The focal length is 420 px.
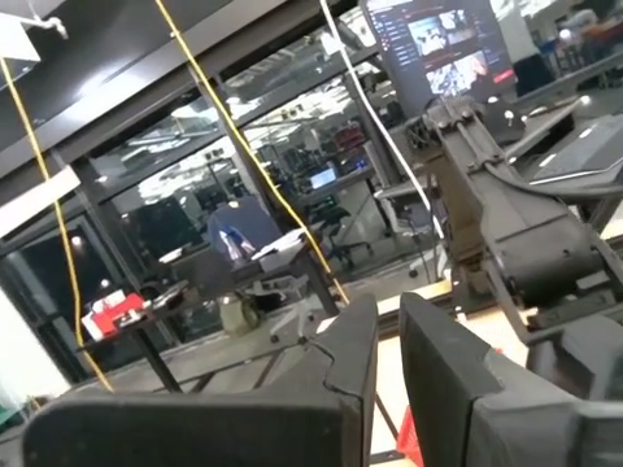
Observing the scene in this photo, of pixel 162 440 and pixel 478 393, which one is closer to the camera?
pixel 162 440

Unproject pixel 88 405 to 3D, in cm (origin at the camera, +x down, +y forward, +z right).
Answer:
(1.5, 3.7, -1.9)

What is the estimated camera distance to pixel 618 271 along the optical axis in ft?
0.718

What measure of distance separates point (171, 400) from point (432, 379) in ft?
0.171

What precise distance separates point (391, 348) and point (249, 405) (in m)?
0.641

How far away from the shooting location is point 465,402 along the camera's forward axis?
6.0cm

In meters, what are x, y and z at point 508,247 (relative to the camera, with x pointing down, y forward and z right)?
(0.008, 0.240, 0.116)

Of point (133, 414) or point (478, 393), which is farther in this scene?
point (478, 393)

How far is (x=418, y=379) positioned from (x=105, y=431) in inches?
2.44

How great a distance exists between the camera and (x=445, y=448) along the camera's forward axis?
0.222 feet

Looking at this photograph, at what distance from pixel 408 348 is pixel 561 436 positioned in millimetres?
54

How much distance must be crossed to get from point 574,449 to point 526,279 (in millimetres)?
217

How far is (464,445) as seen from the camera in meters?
0.061

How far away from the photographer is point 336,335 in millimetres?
79

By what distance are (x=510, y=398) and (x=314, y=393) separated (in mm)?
27

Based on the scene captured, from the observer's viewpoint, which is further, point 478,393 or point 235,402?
point 478,393

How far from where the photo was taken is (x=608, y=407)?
3.4 centimetres

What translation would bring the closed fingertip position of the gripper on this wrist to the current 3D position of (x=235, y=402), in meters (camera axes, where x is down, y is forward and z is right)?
(-0.006, -0.072, -0.025)

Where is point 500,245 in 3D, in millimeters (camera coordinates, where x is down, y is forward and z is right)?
(7, 242, 113)

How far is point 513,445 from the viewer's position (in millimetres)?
46

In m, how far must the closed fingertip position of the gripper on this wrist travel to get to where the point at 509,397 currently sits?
0.054

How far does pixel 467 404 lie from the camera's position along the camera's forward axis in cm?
5.9

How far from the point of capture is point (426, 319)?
8.6cm
